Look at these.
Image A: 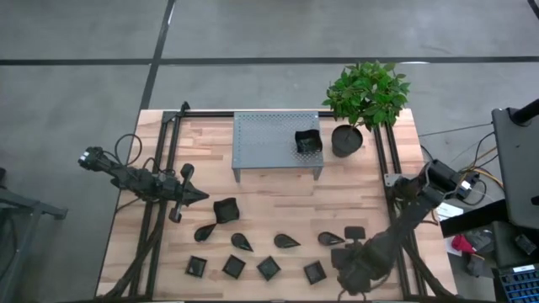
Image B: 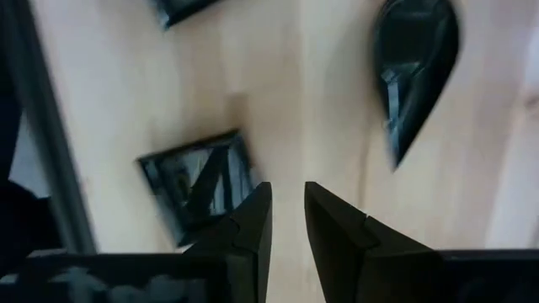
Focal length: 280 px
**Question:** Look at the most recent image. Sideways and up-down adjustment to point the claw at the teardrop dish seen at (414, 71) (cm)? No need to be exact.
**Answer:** 7 right, then 4 up

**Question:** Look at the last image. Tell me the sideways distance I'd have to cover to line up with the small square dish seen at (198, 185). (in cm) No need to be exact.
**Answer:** 5 left

